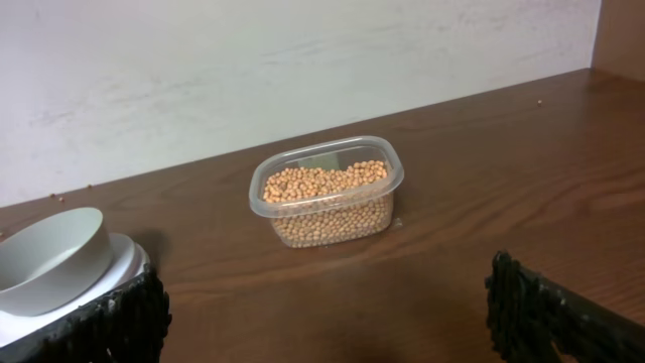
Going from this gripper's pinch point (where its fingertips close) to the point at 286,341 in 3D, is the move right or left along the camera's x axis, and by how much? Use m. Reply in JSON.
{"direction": "left", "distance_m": 0.027}

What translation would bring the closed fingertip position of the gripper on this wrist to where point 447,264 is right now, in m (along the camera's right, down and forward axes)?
(0.117, 0.042, 0.202)

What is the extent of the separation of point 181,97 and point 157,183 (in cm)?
15.8

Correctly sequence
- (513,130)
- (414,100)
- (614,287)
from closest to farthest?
(614,287), (513,130), (414,100)

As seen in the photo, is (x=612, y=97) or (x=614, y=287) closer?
(x=614, y=287)

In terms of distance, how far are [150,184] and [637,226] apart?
0.655 meters

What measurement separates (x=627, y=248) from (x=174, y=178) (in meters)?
0.600

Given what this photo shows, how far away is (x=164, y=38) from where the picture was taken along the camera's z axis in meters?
0.520

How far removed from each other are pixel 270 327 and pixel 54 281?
0.630ft

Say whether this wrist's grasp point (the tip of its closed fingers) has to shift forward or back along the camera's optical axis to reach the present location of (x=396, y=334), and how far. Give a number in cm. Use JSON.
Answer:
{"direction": "forward", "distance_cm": 15.7}

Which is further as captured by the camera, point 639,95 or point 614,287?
point 639,95

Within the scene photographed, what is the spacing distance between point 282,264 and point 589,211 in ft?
1.005

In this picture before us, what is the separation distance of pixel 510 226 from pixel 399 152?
0.203 meters

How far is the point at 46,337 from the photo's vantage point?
0.208ft

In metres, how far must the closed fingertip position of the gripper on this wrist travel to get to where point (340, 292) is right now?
0.214

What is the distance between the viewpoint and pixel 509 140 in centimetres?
45.2

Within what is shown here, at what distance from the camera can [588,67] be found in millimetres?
619

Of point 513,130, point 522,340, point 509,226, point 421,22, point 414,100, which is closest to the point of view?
point 522,340

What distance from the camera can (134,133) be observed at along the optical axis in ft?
1.936

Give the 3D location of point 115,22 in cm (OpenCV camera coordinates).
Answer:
(-31.6, -24.3, 50.2)

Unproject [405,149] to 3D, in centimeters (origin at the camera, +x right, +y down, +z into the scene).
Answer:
(12.9, -4.5, 49.1)

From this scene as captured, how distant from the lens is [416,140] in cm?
50.8

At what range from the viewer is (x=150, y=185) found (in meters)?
0.579

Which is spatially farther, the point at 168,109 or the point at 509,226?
the point at 168,109

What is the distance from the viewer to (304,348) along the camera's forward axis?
0.259 m

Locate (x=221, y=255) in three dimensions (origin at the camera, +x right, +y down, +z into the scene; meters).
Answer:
(-0.113, 0.088, 0.377)

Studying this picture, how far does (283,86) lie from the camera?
57.8 centimetres
